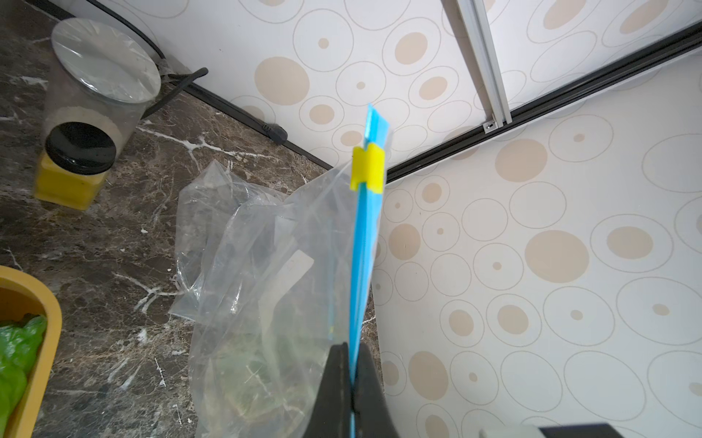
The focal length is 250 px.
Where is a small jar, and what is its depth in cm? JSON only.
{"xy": [103, 75], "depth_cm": 20.4}
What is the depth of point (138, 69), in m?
0.226
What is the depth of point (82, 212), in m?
0.283
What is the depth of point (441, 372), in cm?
61.7
